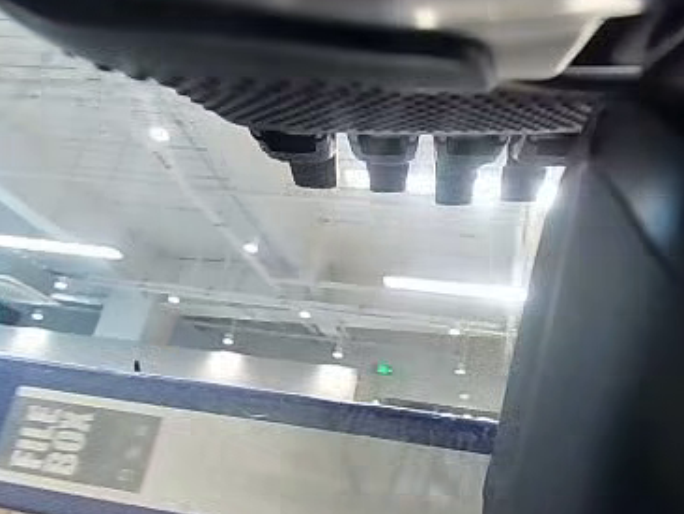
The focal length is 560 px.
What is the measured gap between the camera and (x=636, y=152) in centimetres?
4.8

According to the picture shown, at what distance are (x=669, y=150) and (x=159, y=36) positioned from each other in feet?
0.16

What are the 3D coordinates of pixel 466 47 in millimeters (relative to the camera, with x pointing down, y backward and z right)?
(-20, -52, 12)

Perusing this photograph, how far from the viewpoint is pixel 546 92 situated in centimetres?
6.1

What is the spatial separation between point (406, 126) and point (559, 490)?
0.05 meters

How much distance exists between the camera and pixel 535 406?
5.7 centimetres

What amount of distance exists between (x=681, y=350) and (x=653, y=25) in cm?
3.0

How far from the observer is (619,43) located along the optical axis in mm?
53

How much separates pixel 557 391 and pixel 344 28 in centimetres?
4.1

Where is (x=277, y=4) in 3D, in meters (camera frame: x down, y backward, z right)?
(-0.022, -0.050, -0.006)

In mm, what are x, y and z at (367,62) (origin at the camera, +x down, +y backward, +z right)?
(-19, -55, 3)

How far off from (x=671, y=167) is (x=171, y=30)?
0.05 m

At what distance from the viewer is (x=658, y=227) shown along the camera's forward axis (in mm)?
44

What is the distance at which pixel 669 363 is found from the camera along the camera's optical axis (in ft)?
0.14

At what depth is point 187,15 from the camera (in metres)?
0.05

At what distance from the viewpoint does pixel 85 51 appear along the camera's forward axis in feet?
0.19

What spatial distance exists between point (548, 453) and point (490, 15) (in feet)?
0.14

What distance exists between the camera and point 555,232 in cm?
6.0
